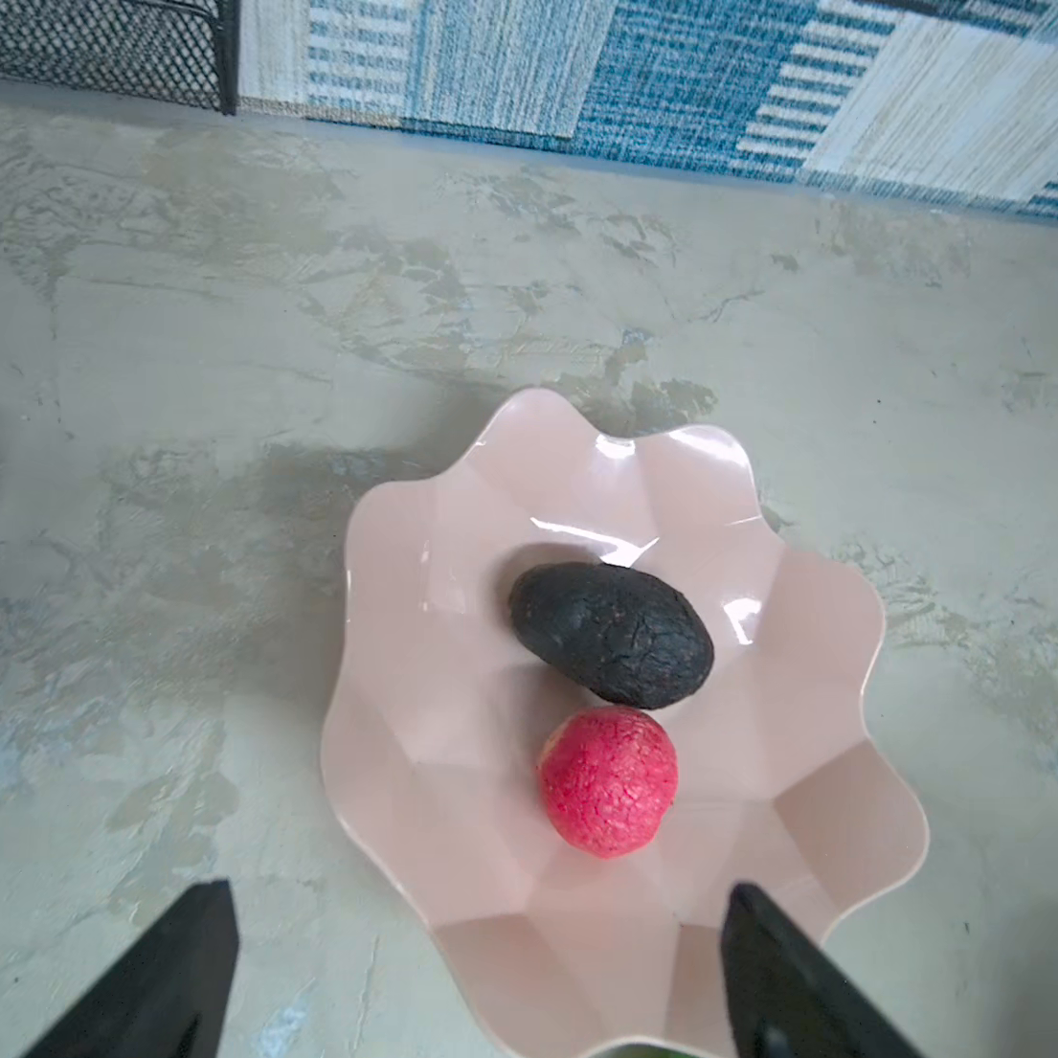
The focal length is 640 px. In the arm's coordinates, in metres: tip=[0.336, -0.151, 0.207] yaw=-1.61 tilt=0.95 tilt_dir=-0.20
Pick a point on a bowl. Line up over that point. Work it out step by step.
Bowl: at (576, 943)
Where the gripper would land: (362, 913)
Error right in the picture ≈ 0.078 m
Error up in the picture ≈ -0.010 m
Picture right, in the arm's axes = (cos(yaw), sin(yaw)) = (cos(-1.61), sin(-1.61)) = (-0.039, -0.999)
Picture up, in the arm's axes = (-sin(yaw), cos(yaw)) = (0.999, -0.039)
Move = error right × picture right + error up × picture up = 0.078 × (-0.039, -0.999) + (-0.010) × (0.999, -0.039) = (-0.013, -0.078) m
New position = tip + move = (0.336, -0.151) + (-0.013, -0.078) = (0.323, -0.229) m
Distance to move = √((-0.013)² + (-0.078)²) = 0.079 m
Lined up before moving (within 0.02 m)? 0.079 ≥ 0.02, so no
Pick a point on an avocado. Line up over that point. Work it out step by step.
Avocado: at (601, 619)
Where the gripper would land: (362, 913)
Error right in the picture ≈ 0.086 m
Error up in the picture ≈ 0.101 m
Picture right, in the arm's axes = (cos(yaw), sin(yaw)) = (cos(-1.61), sin(-1.61)) = (-0.039, -0.999)
Picture up, in the arm's axes = (-sin(yaw), cos(yaw)) = (0.999, -0.039)
Move = error right × picture right + error up × picture up = 0.086 × (-0.039, -0.999) + 0.101 × (0.999, -0.039) = (0.098, -0.090) m
New position = tip + move = (0.336, -0.151) + (0.098, -0.090) = (0.434, -0.241) m
Distance to move = √(0.098² + (-0.090)²) = 0.133 m
Lined up before moving (within 0.02 m)? 0.133 ≥ 0.02, so no
